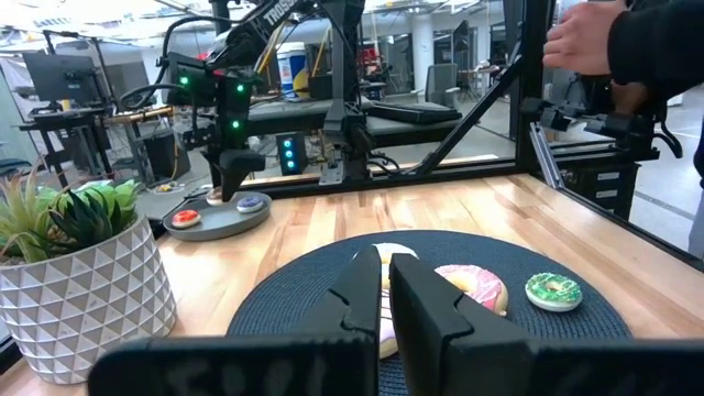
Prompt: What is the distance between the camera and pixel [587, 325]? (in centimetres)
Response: 27.2

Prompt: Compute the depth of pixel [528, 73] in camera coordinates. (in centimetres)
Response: 63.6

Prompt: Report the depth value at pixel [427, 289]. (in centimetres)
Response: 7.6

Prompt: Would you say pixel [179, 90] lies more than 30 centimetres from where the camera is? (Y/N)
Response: Y.

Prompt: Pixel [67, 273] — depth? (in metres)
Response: 0.268

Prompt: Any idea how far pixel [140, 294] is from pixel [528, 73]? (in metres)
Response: 0.674

